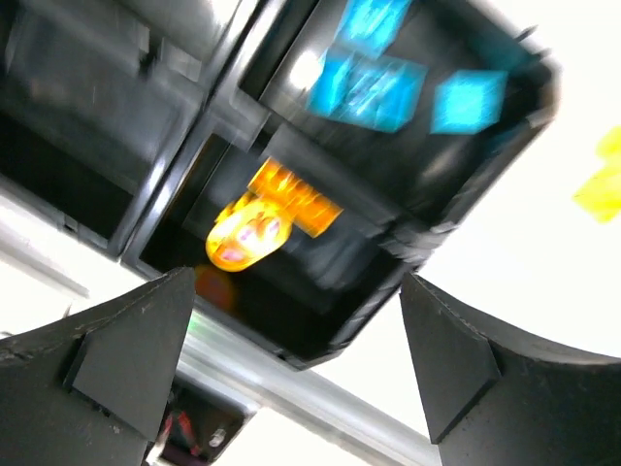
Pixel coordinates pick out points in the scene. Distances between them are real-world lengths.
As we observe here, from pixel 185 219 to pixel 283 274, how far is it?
3.67 inches

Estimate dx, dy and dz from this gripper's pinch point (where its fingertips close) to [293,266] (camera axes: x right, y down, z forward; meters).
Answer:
(-0.008, 0.009, 0.176)

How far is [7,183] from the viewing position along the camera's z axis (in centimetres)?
23.3

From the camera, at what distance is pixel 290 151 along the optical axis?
0.703 ft

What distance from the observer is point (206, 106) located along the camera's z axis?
0.208 m

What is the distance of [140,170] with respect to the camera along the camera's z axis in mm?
302

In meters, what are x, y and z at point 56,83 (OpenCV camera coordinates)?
(-0.190, -0.115, 0.282)

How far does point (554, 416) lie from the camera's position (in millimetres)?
57

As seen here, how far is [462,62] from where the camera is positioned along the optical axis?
0.254 metres

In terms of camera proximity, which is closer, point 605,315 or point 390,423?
point 605,315

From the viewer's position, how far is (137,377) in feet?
0.336

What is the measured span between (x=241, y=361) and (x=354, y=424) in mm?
136

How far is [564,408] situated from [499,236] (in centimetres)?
27.9

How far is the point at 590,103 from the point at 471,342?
0.274m

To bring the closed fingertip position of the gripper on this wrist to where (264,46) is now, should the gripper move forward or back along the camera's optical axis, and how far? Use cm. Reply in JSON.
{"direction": "forward", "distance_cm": 4.9}

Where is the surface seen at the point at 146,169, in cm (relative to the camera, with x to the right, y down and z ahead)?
(-13.1, -5.3, 30.1)

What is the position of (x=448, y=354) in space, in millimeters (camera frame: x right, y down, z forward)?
(35, 30, 97)

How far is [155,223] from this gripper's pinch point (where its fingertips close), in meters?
0.127

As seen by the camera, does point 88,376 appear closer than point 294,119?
Yes

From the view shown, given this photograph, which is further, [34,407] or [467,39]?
[467,39]

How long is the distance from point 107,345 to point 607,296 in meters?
0.381

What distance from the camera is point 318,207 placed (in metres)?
0.279

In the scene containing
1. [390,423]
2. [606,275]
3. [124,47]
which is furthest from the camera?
[390,423]

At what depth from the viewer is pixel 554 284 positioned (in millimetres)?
319

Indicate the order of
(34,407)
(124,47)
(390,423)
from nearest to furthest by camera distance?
(34,407) < (124,47) < (390,423)

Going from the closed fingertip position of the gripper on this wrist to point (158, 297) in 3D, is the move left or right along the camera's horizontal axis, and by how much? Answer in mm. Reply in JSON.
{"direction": "left", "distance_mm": 40}

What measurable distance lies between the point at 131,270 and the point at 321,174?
0.138m
